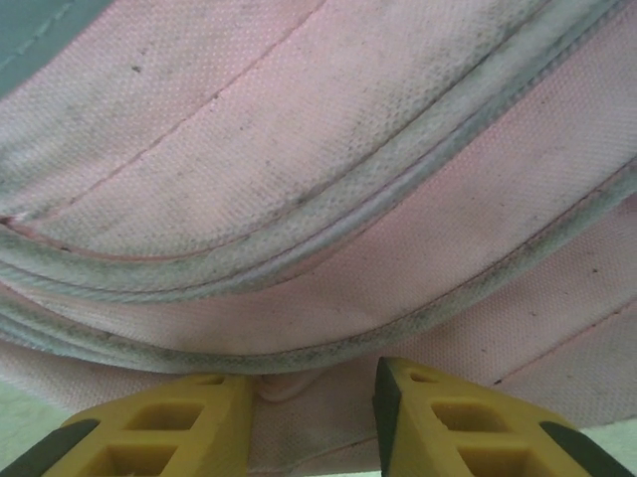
### Farther one, the spot at x=288, y=258 or the spot at x=72, y=454?
the spot at x=288, y=258

### I'd like the distance from the camera to the spot at x=516, y=391.
10.0 cm

### From the spot at x=176, y=184, how far is the spot at x=516, y=391?
9.7 cm

### Depth reading at the spot at x=357, y=385?
10.4 cm

